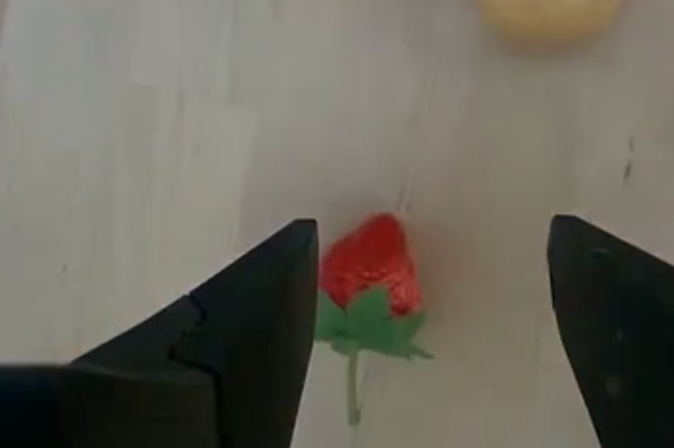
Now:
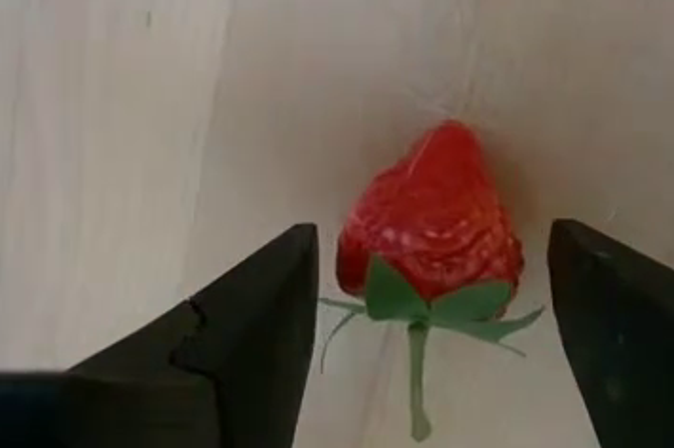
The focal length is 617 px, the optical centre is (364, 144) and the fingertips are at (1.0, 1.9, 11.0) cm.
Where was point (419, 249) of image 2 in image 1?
[359, 283]
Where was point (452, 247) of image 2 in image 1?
[381, 282]
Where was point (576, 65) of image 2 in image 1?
[470, 169]
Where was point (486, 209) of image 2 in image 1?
[401, 265]
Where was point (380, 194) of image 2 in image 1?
[335, 253]
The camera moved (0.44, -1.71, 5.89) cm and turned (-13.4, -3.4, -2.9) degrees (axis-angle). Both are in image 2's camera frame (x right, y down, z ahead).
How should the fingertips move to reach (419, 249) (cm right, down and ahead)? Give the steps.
Same point in image 1: (359, 283)
Lens distortion: small
Corrected for the turn = (359, 283) rotated by (13.4, 3.4, 2.9) degrees = (392, 137)
Parallax in y = 137 − 249 = -112 px
Pixels from centre = 137 − 144 = -7 px
Depth = (focal length × move down − pixels from centre × move ahead) / parallax = (617 × (-1.71) − (-7) × 5.89) / (-112) = (-1055.07 − (-41.23)) / (-112) = -1013.84 / (-112) = 9.1 cm
Right of the camera = (x − centre x) × depth / focal length = (419 − 364) × 9.1 / 617 = 0.8 cm
Down from the camera = (y − centre y) × depth / focal length = (249 − 144) × 9.1 / 617 = 1.5 cm
From the fingertips = (right, down, depth) − fingertips = (0.8, 1.5, 9.1) − (1.0, 1.9, 11.0) = (-0.2, -0.4, -1.9) cm
Would the fingertips close on that exact spot? yes
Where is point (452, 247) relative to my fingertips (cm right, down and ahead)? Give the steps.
Same point in image 1: (381, 282)
Lens distortion: small
Corrected for the turn = (381, 282) rotated by (13.4, 3.4, 2.9) degrees = (414, 137)
Parallax in y = 137 − 247 = -110 px
Pixels from centre = 137 − 144 = -7 px
Depth = (focal length × move down − pixels from centre × move ahead) / parallax = (617 × (-1.71) − (-7) × 5.89) / (-110) = (-1055.07 − (-41.23)) / (-110) = -1013.84 / (-110) = 9.2 cm
Right of the camera = (x − centre x) × depth / focal length = (452 − 364) × 9.2 / 617 = 1.3 cm
Down from the camera = (y − centre y) × depth / focal length = (247 − 144) × 9.2 / 617 = 1.5 cm
From the fingertips = (right, down, depth) − fingertips = (1.3, 1.5, 9.2) − (1.0, 1.9, 11.0) = (0.3, -0.4, -1.8) cm
Would the fingertips close on that exact spot? yes
